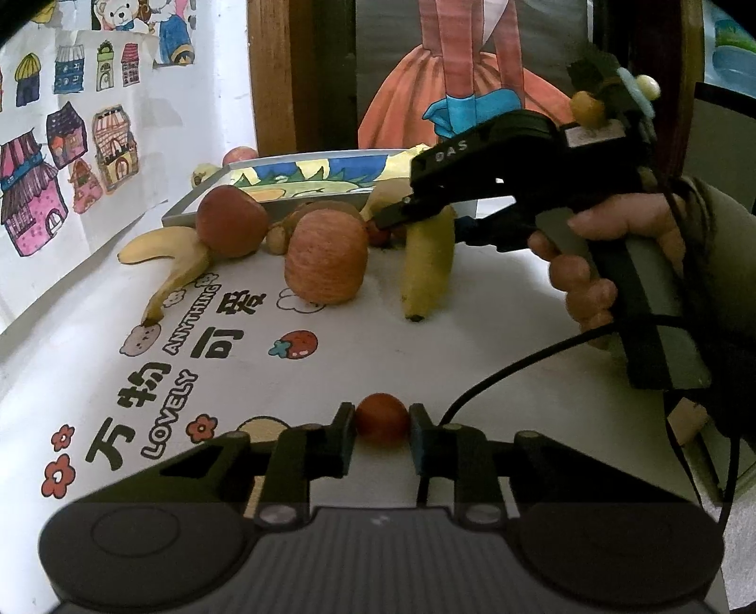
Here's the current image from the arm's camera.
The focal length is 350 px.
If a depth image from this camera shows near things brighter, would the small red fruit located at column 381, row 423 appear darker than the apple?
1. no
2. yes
1
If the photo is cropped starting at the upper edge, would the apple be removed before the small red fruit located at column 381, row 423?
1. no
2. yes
2
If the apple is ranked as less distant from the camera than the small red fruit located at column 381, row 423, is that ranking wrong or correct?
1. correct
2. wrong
2
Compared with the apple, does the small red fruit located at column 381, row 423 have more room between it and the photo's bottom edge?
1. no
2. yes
1
